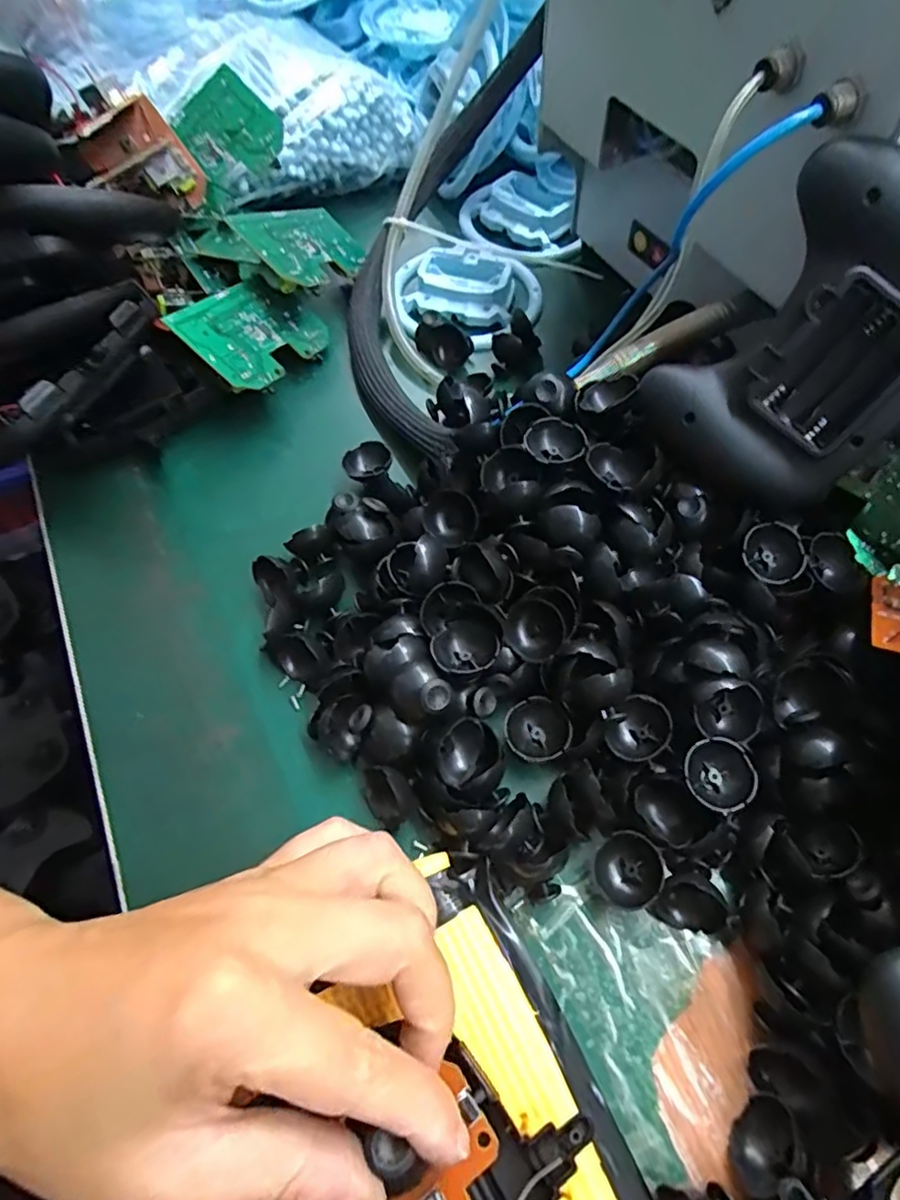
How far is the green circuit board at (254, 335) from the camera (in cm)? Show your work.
Edge pixels: (162, 318), (329, 343)
True size ~ 9.8 cm
Size in pixels = sqrt((329 - 162)**2 + (343 - 318)**2) = 169 px
Focal length ~ 600 px
Depth = focal length * true size / size in pixels = 600 * 9.8 / 169 = 34.8 cm
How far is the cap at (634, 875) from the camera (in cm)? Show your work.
Edge pixels: (629, 830), (629, 910)
True size ~ 3.1 cm
Size in pixels = 910 - 830 = 80 px
Depth = focal length * true size / size in pixels = 600 * 3.1 / 80 = 23.2 cm
